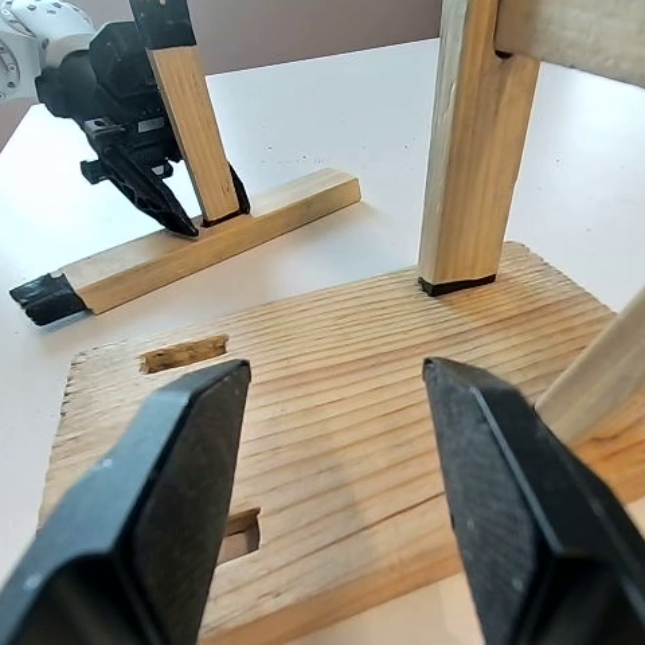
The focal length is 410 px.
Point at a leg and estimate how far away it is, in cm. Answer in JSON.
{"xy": [485, 90], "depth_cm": 14.7}
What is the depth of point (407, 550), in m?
0.109
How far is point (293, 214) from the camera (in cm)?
28.7
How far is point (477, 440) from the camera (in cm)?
6.9
